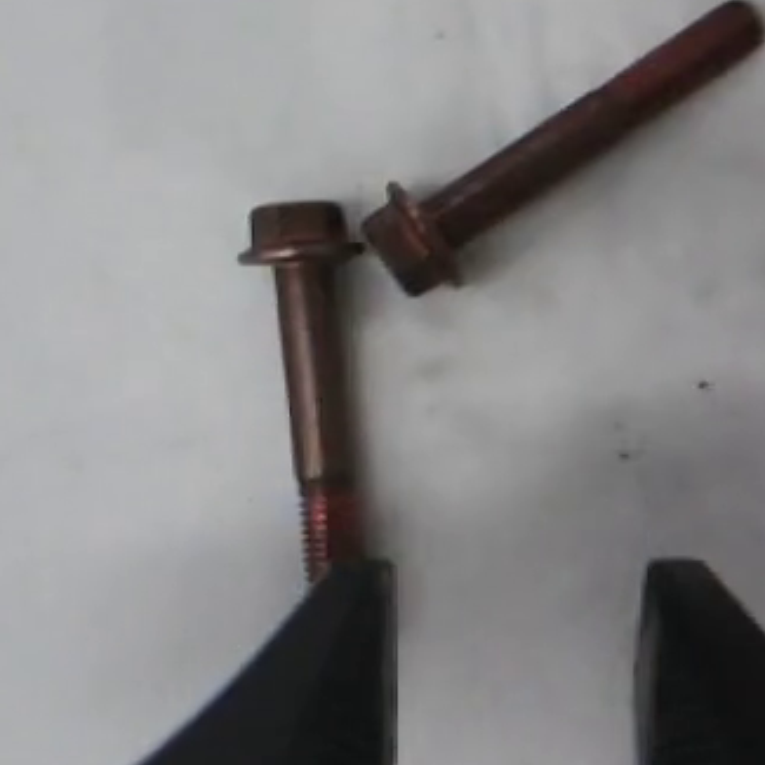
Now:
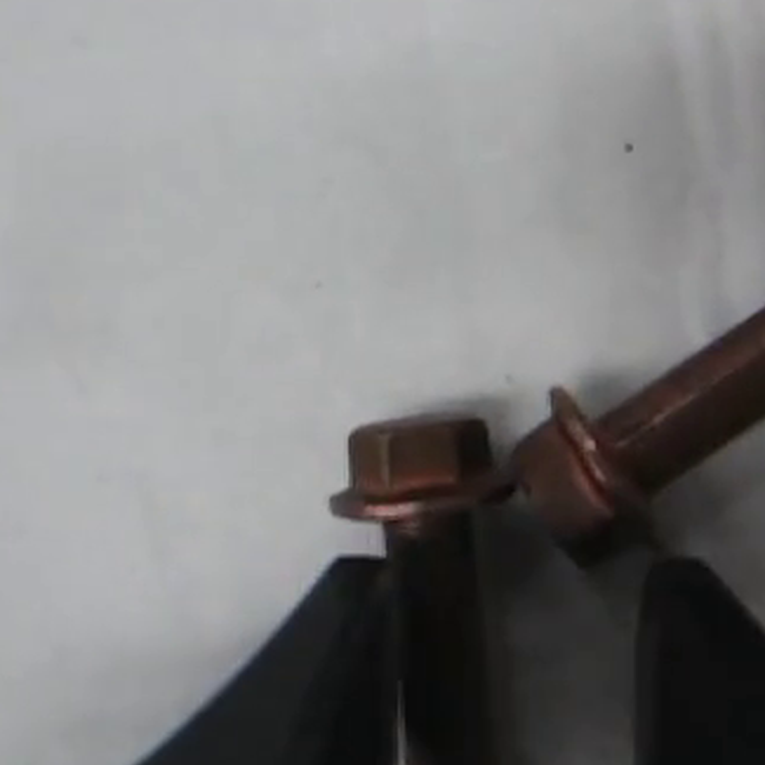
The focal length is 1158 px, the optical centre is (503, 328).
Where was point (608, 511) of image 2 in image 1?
[428, 254]
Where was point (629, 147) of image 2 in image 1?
[440, 35]
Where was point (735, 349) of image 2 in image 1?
[507, 157]
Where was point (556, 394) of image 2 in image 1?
[392, 186]
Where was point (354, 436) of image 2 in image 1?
[254, 211]
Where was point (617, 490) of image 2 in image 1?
[434, 244]
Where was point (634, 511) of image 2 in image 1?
[445, 259]
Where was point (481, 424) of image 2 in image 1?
[340, 210]
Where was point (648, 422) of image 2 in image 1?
[452, 201]
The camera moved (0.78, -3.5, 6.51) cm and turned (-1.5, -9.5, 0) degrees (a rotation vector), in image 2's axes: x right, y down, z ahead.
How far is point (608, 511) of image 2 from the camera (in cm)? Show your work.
Same point in image 1: (428, 254)
Lens distortion: small
Without the rotation = (428, 254) rotated by (1.5, 9.5, 0) degrees = (621, 223)
Disparity in y = 223 - 511 = -288 px
Pixels from centre = 223 - 328 = -105 px
Depth = (focal length * move down - pixels from centre * move ahead) / disparity = (1158 * (-3.5) - (-105) * 6.51) / (-288) = (-4053 - (-683.55)) / (-288) = -3369.45 / (-288) = 11.7 cm
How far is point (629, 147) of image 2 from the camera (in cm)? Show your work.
Same point in image 1: (440, 35)
Lens distortion: small
Without the rotation = (440, 35) rotated by (1.5, 9.5, 0) degrees = (633, 1)
Disparity in y = 1 - 147 = -146 px
Pixels from centre = 1 - 328 = -327 px
Depth = (focal length * move down - pixels from centre * move ahead) / disparity = (1158 * (-3.5) - (-327) * 6.51) / (-146) = (-4053 - (-2128.77)) / (-146) = -1924.23 / (-146) = 13.2 cm
